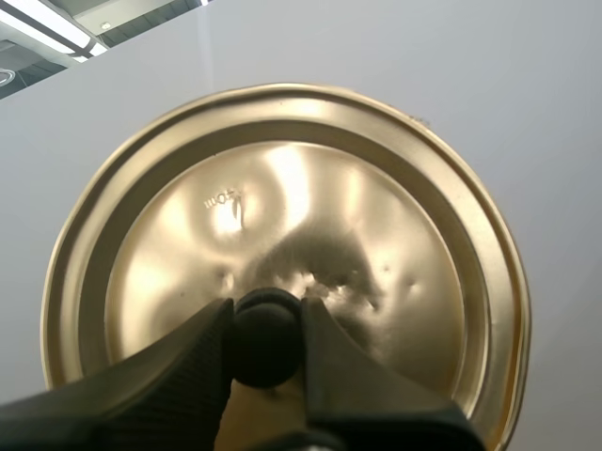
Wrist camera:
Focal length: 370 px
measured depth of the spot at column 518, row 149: 393 mm
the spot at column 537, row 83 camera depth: 385 mm
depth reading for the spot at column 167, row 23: 443 mm
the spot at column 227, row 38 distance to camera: 440 mm
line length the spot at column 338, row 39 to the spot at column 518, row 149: 239 mm
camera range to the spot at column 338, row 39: 429 mm
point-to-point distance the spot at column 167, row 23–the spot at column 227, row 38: 76 mm
